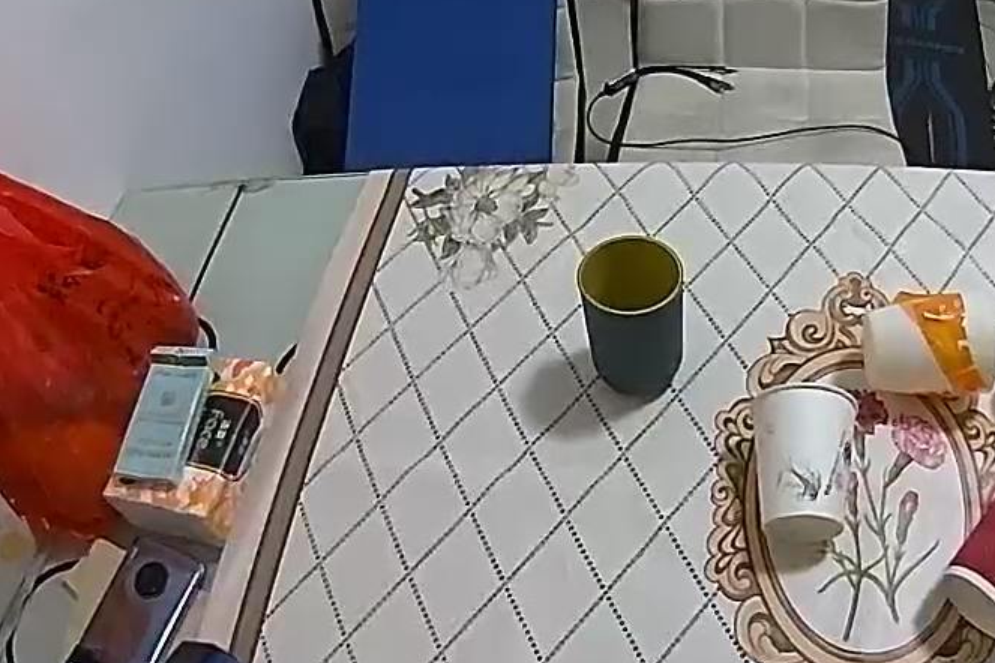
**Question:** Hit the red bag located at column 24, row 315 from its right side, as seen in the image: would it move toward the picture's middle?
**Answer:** no

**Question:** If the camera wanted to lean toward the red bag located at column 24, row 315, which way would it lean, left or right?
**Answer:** left

